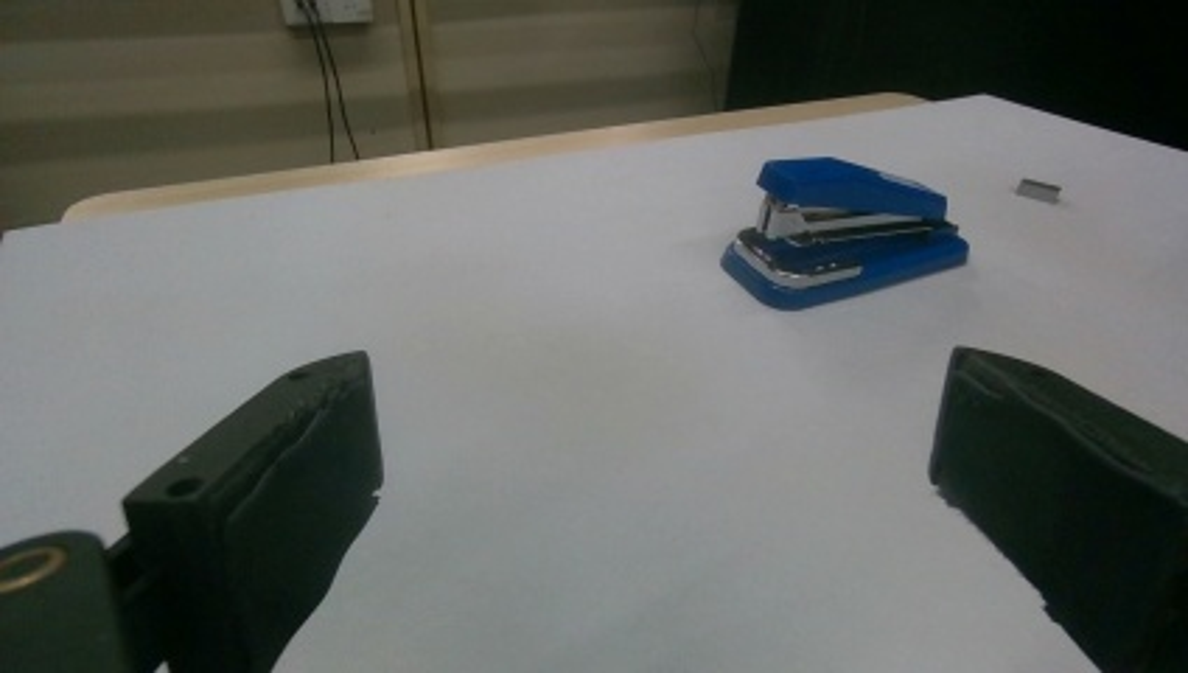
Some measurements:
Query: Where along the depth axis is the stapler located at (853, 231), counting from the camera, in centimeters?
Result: 30.4cm
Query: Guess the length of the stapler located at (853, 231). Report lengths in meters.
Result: 0.113m
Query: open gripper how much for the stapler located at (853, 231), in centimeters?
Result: 6.8cm
